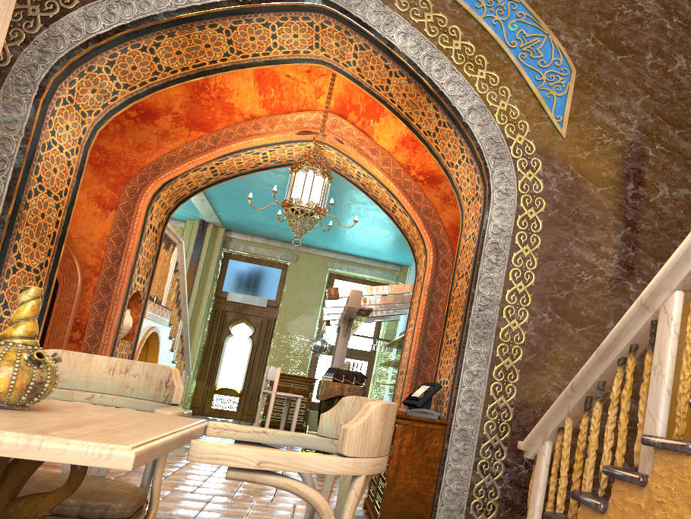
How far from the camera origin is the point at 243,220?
15325 mm

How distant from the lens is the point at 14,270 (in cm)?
581

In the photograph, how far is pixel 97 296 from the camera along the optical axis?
28.3 feet

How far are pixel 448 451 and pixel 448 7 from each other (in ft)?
13.0

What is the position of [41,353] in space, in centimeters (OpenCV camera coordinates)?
(-79, 26, 196)

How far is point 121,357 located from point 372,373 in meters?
8.39

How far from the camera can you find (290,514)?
5.88m

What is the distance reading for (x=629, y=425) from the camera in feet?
17.8

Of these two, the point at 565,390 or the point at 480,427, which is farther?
the point at 480,427

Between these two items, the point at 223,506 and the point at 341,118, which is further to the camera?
the point at 341,118

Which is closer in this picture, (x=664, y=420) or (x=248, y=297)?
(x=664, y=420)

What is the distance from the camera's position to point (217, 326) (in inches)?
649

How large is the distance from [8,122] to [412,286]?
19.1ft

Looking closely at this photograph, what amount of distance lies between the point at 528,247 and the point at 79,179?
417 cm

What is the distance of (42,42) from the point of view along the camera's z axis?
18.7 feet

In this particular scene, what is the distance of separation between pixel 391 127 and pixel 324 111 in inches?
44.8

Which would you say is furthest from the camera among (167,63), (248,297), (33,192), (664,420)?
(248,297)

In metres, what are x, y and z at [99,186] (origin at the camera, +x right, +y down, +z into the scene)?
(-2.90, -0.85, 8.88)

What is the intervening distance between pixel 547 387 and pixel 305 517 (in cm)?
367

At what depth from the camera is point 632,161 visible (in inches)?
232

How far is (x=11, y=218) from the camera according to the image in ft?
18.4

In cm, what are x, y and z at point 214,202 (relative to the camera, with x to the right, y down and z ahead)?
(-256, -112, 1420)

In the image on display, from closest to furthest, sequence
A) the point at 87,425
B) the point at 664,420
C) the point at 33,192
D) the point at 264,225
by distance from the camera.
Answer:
1. the point at 87,425
2. the point at 664,420
3. the point at 33,192
4. the point at 264,225
